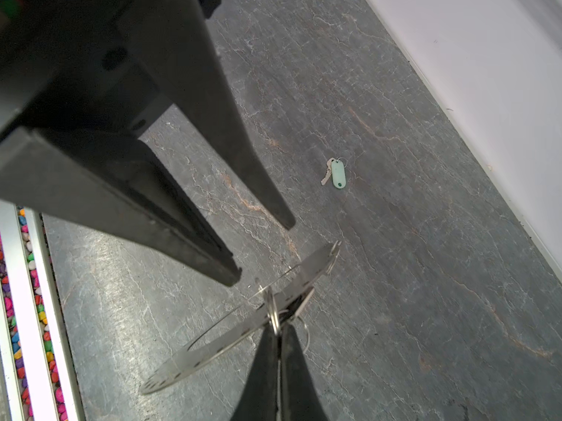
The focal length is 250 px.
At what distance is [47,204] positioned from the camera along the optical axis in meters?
0.07

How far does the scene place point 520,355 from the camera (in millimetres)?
396

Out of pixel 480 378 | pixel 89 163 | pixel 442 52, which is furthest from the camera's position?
pixel 442 52

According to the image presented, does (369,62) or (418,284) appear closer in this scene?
(418,284)

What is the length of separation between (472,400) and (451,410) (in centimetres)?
3.8

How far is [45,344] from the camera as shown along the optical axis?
0.30 meters

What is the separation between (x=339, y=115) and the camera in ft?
1.51

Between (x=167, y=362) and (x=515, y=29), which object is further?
(x=515, y=29)

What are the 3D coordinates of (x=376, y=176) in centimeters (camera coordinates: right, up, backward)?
(16.7, 5.6, -43.9)

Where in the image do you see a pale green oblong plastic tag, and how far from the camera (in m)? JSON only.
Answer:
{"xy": [337, 175], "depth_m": 0.424}

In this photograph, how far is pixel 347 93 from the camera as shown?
0.48 meters

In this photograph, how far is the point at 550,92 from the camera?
0.39 meters

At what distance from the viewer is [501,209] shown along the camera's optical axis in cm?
46.8

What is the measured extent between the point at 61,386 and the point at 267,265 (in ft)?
0.89

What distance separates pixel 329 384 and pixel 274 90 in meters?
0.44

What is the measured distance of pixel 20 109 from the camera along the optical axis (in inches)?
2.16

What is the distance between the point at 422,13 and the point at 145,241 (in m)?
0.66

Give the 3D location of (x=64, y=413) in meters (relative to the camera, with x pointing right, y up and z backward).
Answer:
(-0.243, -0.211, -0.282)
